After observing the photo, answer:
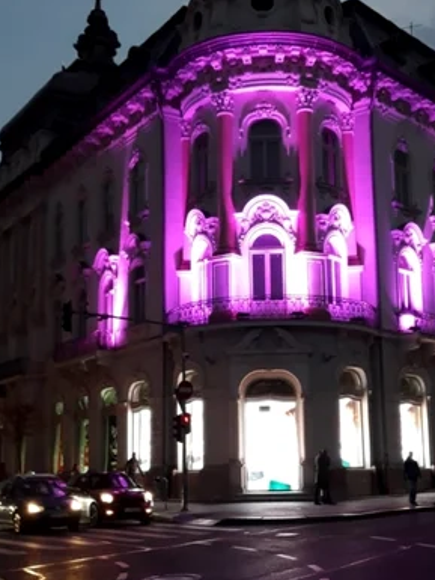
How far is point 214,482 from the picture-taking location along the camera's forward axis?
3593 cm

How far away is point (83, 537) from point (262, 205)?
1638cm

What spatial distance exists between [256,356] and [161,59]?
14.2 meters

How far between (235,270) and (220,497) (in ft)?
27.4

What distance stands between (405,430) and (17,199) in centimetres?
2673

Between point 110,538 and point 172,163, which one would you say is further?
point 172,163

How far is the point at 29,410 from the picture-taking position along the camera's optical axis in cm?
4886

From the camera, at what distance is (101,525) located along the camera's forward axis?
29.5m

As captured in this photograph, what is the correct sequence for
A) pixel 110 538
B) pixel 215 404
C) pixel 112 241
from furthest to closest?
pixel 112 241
pixel 215 404
pixel 110 538

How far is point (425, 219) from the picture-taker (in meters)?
42.5

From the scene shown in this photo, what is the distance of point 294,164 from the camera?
3739 cm

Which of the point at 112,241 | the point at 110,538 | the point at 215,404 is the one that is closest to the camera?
the point at 110,538

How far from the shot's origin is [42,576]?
16.0m

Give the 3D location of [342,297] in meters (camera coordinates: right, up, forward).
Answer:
(4.79, -0.29, 37.45)

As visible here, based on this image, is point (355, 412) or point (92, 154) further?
point (92, 154)

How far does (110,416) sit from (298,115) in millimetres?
15893

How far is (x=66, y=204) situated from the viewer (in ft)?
163

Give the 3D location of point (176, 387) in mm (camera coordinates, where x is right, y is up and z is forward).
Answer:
(-1435, -3461, 34722)

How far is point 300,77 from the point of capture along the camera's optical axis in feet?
124

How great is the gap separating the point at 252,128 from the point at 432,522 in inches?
722

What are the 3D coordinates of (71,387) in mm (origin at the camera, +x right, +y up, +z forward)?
(-6990, -4686, 47144)

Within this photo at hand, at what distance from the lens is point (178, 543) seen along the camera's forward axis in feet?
71.5

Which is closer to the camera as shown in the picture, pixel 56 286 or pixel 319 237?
pixel 319 237
